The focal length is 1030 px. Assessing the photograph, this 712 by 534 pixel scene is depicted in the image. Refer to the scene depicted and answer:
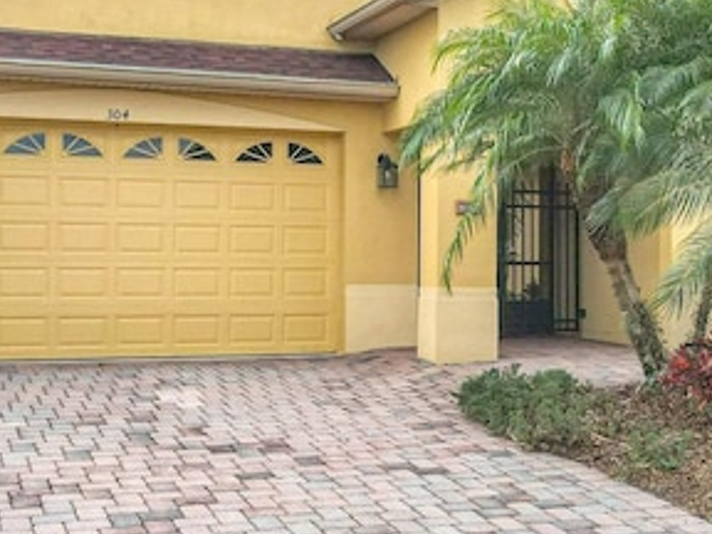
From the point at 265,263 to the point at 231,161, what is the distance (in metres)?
1.30

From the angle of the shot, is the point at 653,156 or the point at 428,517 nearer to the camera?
the point at 428,517

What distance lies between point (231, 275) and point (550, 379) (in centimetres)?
478

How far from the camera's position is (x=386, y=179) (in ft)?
41.7

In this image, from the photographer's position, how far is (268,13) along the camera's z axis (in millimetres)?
13095

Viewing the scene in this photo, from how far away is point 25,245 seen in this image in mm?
11711

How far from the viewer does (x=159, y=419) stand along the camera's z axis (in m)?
8.67

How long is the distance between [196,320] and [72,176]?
7.23ft

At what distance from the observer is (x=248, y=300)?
12.5m

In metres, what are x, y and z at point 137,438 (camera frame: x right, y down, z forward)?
(-1.66, 1.30, 7.89)

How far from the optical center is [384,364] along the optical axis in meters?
11.7

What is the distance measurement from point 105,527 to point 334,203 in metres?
7.54

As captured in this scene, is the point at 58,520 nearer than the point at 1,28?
Yes

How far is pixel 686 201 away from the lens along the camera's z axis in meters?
7.77

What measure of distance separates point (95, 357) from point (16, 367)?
92 centimetres

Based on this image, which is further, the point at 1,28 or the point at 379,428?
the point at 1,28

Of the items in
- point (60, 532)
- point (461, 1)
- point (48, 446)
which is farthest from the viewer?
point (461, 1)

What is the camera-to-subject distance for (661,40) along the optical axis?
8083mm

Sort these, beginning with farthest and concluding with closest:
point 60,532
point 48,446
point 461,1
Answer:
1. point 461,1
2. point 48,446
3. point 60,532

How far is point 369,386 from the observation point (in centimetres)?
1040

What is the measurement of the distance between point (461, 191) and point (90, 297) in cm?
445

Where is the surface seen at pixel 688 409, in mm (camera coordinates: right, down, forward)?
(2526, 1074, 7837)

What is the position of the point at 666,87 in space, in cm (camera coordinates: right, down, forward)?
(232, -134, 761)
